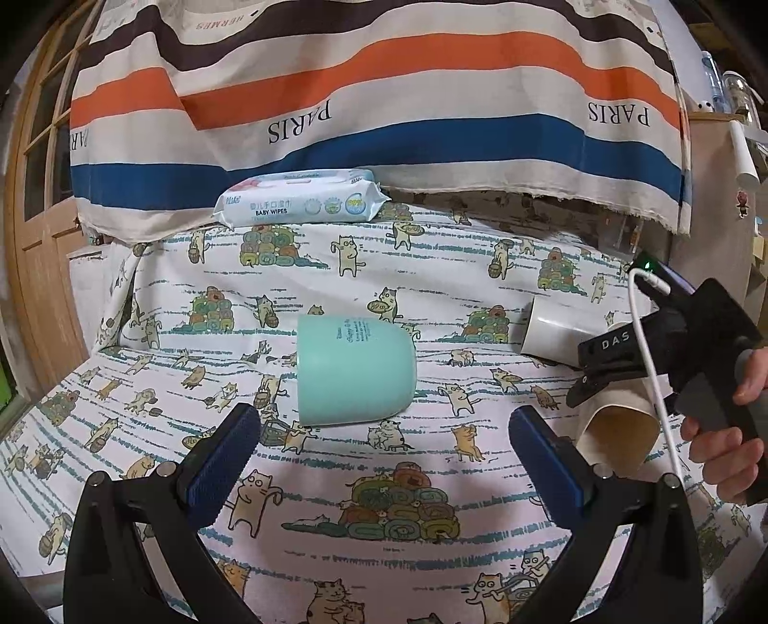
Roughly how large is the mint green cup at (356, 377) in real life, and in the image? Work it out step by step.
True size ≈ 8.2 cm
Edges: (356, 318), (356, 422)
Size in pixels = 422 - 318 = 104 px
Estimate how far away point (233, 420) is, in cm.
9.3
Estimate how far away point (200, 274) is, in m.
0.34
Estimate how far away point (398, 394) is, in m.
0.22
